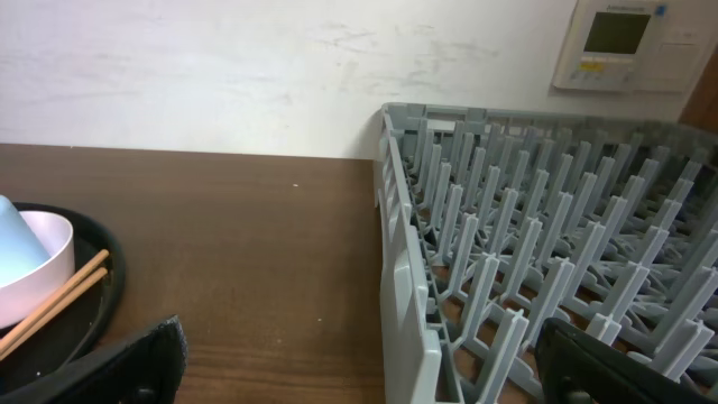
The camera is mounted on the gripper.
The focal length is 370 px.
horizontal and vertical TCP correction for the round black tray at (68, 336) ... 22.6 centimeters left, 14.3 centimeters down.
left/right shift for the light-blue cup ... 27.0 centimeters left.
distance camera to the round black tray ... 28.2 centimeters.
